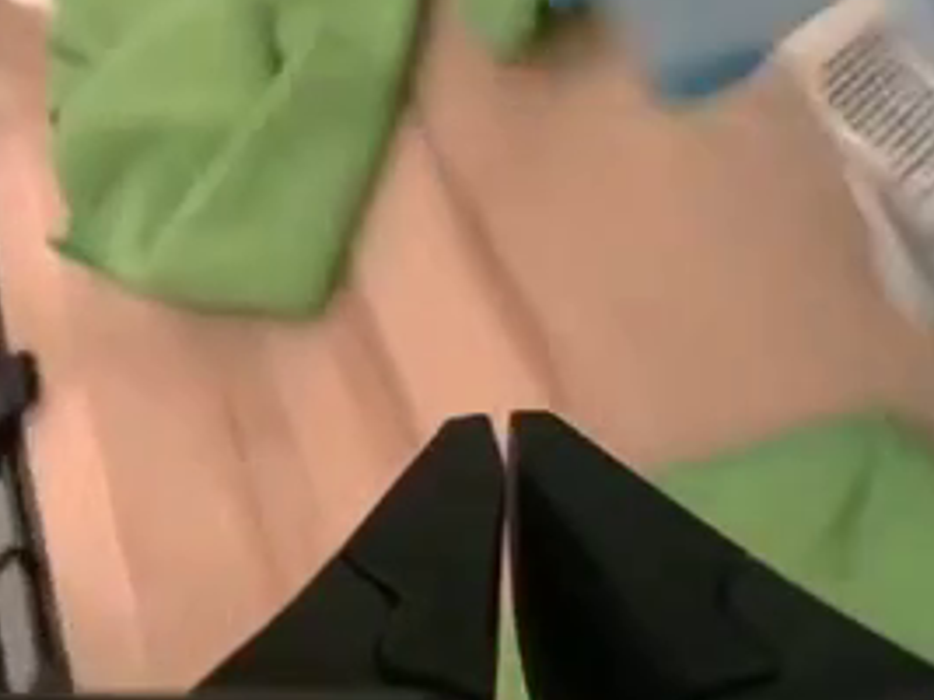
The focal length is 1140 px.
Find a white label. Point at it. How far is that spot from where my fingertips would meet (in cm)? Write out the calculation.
Where the fingertips would meet: at (497, 460), depth: about 10.9 cm
White label: at (921, 138), depth: about 21.8 cm
Forward = object depth - fingertip depth = 21.8 - 10.9 = 10.9 cm
Right of the fingertips: about 9.3 cm
Down from the fingertips: about -4.4 cm
Straight-line distance = sqrt(forward^2 + right^2 + down^2) = sqrt(10.9^2 + 9.3^2 + (-4.4)^2) = 15.0 cm
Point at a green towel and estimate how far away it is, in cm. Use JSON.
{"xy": [844, 502], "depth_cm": 24.1}
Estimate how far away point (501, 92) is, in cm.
34.6
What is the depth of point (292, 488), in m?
0.364
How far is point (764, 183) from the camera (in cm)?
28.1
